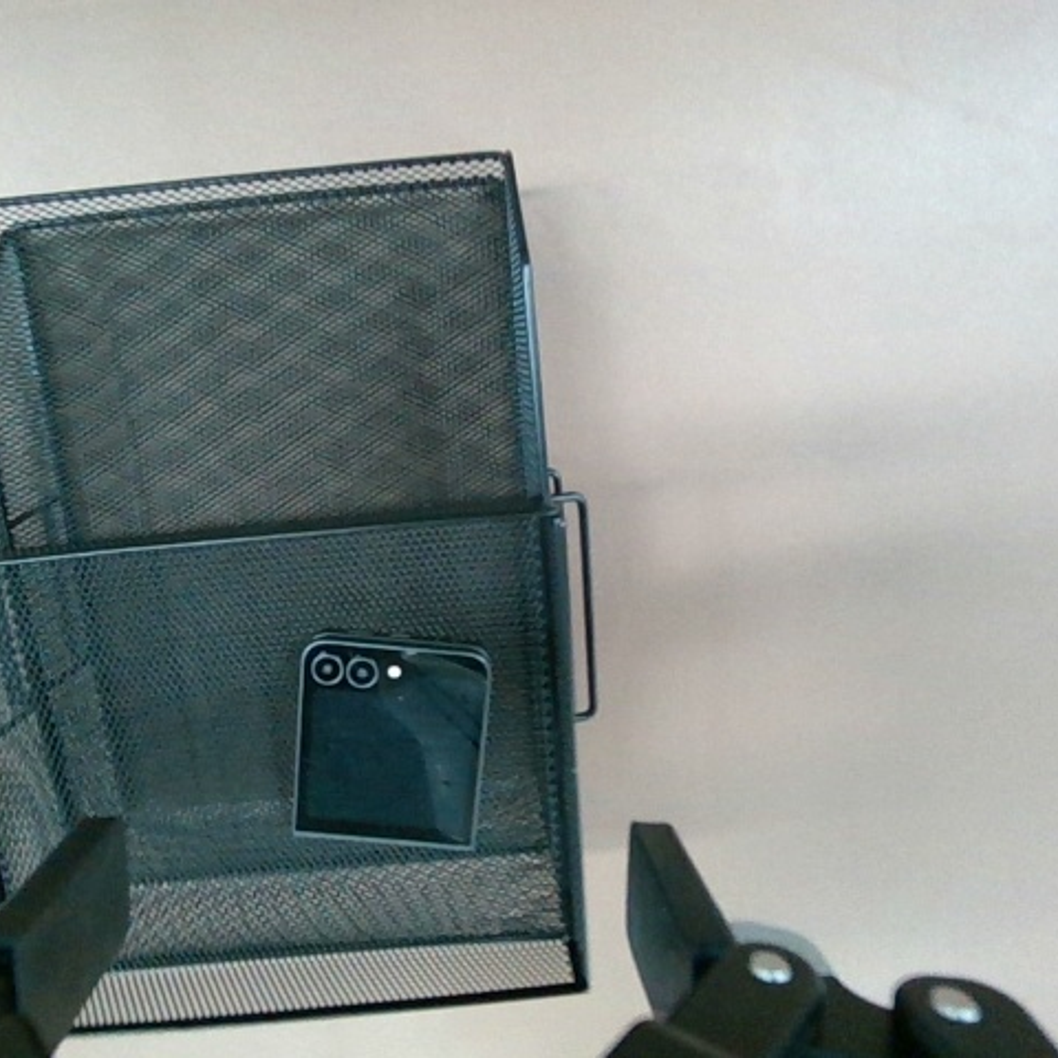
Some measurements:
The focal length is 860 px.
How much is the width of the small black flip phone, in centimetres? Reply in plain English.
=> A grasp on the small black flip phone requires a jaw opening of about 7.1 cm.
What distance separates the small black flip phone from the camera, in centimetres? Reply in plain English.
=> The camera's distance to the small black flip phone comes out to 32.8 cm.
